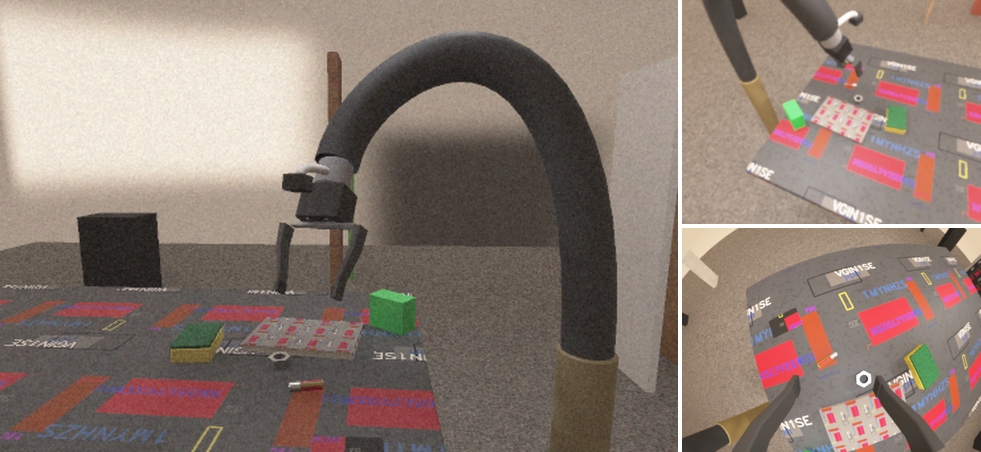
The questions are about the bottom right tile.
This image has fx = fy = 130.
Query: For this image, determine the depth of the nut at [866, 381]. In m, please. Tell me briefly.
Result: The distance between the lens and the nut at [866, 381] is 0.264 m.
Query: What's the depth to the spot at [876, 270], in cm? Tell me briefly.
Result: The estimated depth of the spot at [876, 270] from the camera is 34.0 cm.
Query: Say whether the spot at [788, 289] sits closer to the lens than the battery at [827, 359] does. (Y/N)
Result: N.
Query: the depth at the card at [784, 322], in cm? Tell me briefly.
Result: Along the camera's viewing axis, the card at [784, 322] is 31.0 cm out.
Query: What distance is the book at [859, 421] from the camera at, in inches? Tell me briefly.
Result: In this image, the depth of the book at [859, 421] is roughly 9.5 in.
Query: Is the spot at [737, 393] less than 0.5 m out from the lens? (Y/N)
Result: N.
